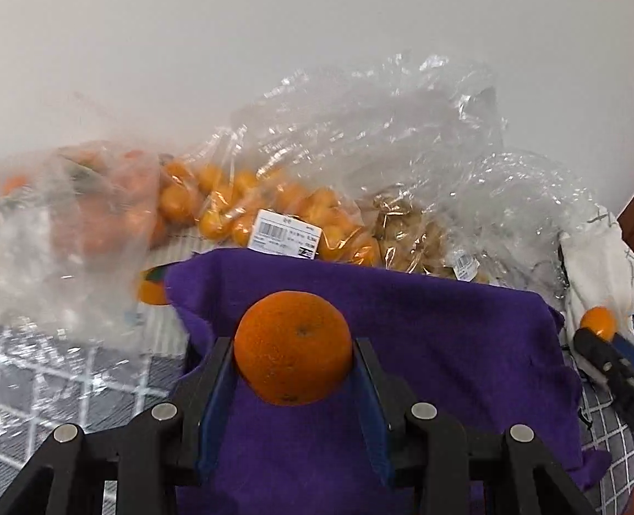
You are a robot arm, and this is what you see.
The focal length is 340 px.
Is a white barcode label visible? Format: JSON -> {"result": true}
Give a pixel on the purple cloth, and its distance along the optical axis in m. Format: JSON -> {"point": [463, 347], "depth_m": 0.277}
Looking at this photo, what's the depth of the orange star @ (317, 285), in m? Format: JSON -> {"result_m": null}
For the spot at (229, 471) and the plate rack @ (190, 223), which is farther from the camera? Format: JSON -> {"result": null}
